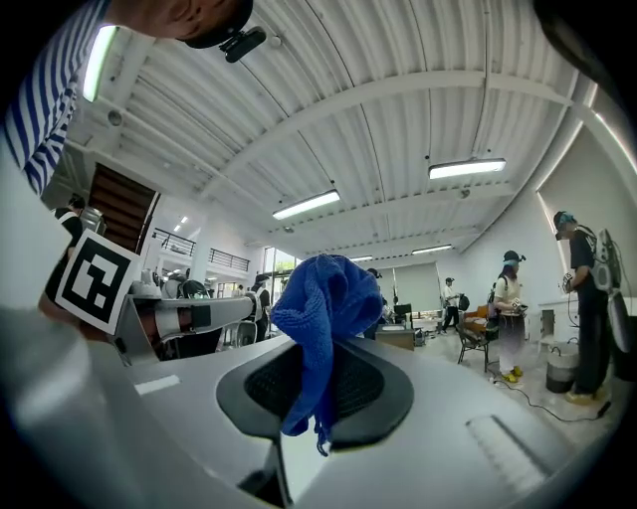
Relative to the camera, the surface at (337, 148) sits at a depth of 166.5 centimeters.
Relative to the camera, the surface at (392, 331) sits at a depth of 165.7 centimeters.
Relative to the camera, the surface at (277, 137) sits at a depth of 138.5 centimeters.
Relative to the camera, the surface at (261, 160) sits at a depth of 179.4 centimeters.
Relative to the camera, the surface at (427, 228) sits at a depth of 345.2 centimeters.
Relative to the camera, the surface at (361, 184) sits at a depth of 226.2 centimeters.
